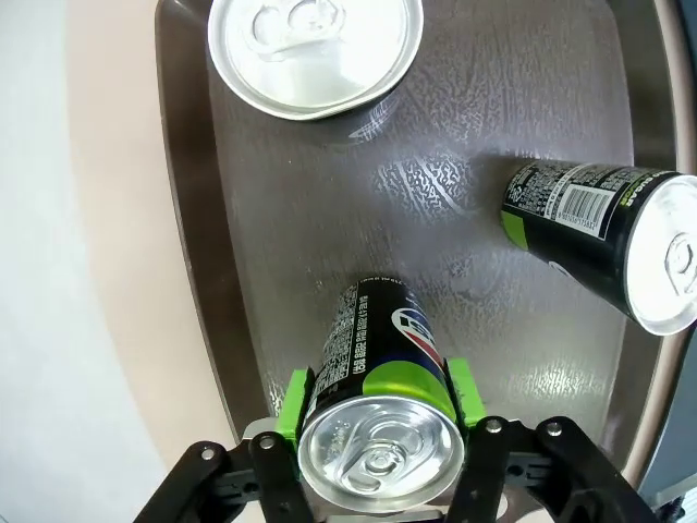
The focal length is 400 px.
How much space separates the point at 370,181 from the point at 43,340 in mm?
285

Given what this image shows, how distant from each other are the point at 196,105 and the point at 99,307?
0.155 meters

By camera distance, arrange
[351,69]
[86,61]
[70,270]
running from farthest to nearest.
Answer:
[70,270] → [86,61] → [351,69]

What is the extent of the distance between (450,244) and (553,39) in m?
0.137

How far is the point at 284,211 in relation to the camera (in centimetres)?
21.2

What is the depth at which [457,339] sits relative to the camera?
0.754ft

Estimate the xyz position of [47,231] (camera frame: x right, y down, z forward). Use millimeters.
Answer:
(-214, -25, 223)

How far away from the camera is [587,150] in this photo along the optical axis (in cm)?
19.5

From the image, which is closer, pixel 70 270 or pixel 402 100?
pixel 402 100

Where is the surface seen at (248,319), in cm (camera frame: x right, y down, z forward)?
(-6.0, 3.2, 23.1)

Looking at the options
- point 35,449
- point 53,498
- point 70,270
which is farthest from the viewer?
point 53,498

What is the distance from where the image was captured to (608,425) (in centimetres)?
24.8

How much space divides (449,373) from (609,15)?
0.234 m

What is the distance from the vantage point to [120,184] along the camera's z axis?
213 millimetres

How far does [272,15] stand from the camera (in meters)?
0.082

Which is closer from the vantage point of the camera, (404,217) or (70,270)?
(404,217)

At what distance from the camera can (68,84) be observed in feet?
0.636

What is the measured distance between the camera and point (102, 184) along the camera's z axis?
213 millimetres

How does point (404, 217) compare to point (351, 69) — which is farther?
point (404, 217)

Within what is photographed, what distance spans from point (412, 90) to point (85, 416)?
35.0cm

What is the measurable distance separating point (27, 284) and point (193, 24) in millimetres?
229

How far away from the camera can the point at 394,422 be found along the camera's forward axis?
0.104 m

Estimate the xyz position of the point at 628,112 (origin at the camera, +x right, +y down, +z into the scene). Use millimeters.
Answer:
(173, -95, 186)
